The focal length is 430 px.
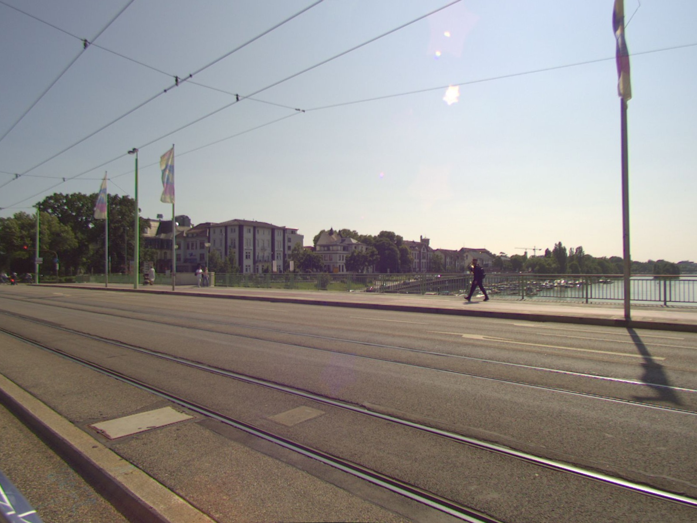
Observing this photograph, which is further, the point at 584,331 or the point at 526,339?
the point at 584,331

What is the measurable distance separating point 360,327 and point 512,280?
10.2 metres

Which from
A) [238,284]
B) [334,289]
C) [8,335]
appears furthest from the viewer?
[238,284]

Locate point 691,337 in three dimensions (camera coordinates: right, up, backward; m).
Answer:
(7.91, -1.71, -10.26)

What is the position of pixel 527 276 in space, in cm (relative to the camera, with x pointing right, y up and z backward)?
(766, -61, -1890)

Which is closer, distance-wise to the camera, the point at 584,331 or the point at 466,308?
the point at 584,331

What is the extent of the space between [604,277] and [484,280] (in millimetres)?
4404

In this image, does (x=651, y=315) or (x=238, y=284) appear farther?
(x=238, y=284)

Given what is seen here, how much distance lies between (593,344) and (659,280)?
377 inches

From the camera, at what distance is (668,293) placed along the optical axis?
623 inches

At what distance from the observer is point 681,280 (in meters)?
15.6

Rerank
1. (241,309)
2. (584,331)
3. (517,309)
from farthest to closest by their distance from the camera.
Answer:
(241,309), (517,309), (584,331)

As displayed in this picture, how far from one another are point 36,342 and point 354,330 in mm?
6763

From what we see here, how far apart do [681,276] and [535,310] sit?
5.41 metres

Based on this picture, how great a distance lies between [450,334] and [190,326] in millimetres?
6378

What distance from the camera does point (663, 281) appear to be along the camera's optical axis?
52.3ft

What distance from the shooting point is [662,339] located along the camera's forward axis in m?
9.78

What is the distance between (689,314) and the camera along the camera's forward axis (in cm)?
1318

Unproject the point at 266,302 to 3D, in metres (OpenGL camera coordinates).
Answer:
(-4.20, -2.05, -22.11)

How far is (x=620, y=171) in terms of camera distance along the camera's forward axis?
12523mm

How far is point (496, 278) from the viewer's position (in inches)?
781

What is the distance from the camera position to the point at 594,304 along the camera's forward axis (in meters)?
16.4

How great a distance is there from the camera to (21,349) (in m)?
7.66
